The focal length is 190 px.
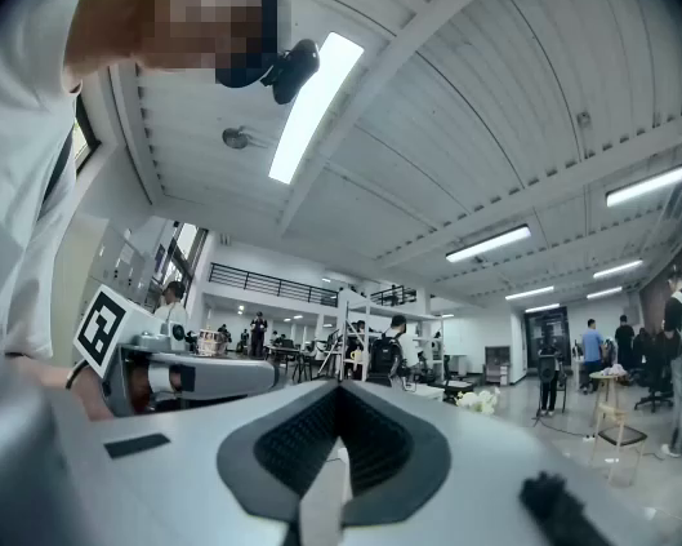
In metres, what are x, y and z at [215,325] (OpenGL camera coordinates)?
(-4.864, -2.006, -6.671)

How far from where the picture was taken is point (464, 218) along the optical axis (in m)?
2.322

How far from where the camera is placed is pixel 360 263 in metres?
3.652

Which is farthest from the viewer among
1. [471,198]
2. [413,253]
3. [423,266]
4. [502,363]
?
[502,363]

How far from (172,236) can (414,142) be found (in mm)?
4322

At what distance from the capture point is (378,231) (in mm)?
2964

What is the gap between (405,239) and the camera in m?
3.079

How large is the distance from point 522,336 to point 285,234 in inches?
299.81

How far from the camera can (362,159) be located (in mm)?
1782

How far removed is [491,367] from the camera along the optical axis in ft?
16.365

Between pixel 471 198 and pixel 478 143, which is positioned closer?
pixel 478 143

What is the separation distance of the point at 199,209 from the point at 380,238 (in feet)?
9.456

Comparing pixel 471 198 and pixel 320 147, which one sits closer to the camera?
pixel 320 147

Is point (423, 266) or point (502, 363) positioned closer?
point (423, 266)

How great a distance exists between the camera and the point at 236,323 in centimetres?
681.4

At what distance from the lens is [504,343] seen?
473.4cm

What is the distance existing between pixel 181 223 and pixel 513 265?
7.796 metres

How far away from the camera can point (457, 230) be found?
2.430 m

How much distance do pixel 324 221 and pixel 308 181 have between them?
101.2 centimetres

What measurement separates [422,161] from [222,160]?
6.913 ft

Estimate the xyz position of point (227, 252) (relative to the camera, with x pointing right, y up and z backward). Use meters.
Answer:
(-4.145, 0.785, -6.571)

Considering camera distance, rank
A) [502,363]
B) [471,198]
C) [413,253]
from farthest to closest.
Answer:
[502,363] > [413,253] > [471,198]

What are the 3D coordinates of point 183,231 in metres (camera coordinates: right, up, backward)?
(-4.327, 1.182, -4.513)
